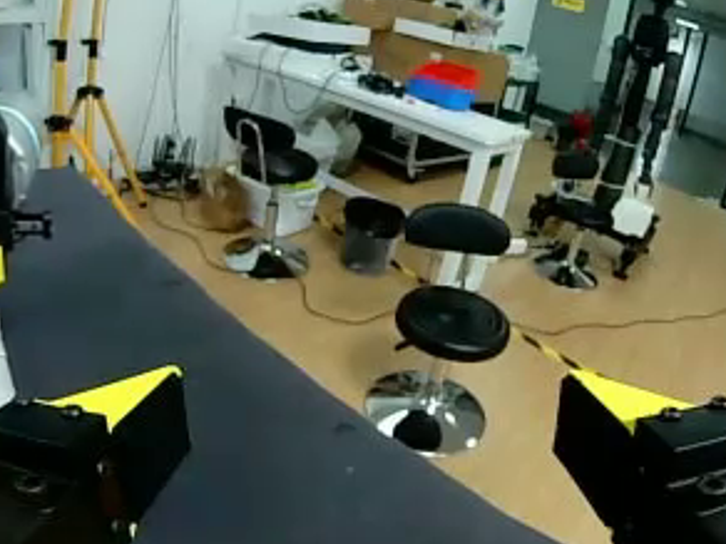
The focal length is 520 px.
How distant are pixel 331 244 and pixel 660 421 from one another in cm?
225.9

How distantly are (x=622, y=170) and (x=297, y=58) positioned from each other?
1.768 meters

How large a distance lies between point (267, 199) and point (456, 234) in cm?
95.8

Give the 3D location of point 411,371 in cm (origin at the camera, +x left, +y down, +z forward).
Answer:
(-15.0, 31.3, 162.1)

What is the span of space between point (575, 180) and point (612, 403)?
2.867 m

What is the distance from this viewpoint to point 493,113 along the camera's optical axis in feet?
9.892

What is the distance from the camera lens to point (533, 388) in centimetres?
166.1

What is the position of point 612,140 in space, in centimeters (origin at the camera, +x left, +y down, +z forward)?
(-132.2, -67.4, 248.1)

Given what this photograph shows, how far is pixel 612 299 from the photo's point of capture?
89.35 inches

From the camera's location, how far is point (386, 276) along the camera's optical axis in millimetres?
2150

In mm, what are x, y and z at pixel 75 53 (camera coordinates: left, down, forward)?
(1240, -895, 1848)

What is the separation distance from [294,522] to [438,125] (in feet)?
5.062

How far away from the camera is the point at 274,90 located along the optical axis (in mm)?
2376

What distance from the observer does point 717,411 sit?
0.245 ft

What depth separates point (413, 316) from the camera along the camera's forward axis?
1.348 m

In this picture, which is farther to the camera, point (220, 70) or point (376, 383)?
point (220, 70)

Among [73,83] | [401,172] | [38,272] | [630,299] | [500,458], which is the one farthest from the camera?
[401,172]

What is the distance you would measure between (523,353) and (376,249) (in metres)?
0.709

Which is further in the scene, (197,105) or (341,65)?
(197,105)

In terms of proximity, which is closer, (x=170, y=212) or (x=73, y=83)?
(x=73, y=83)

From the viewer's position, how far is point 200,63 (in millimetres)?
2370

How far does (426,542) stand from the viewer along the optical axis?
1.180 ft

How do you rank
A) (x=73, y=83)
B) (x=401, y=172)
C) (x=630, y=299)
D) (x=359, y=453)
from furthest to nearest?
(x=401, y=172), (x=630, y=299), (x=73, y=83), (x=359, y=453)
